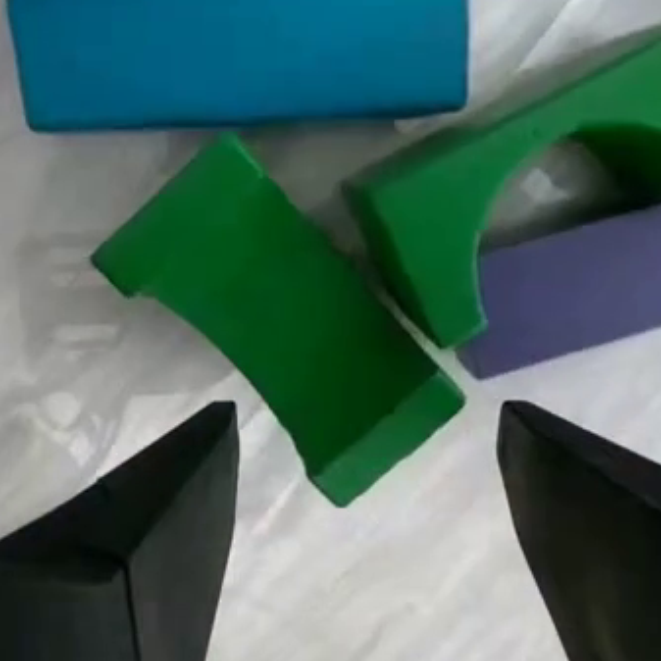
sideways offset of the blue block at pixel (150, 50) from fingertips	left by 36 mm
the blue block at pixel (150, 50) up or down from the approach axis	up
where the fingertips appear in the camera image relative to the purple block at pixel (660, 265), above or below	below
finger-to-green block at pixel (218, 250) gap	40 mm
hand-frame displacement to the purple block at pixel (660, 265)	right by 60 mm; up by 23 mm; forward by 26 mm
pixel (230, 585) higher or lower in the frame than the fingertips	lower
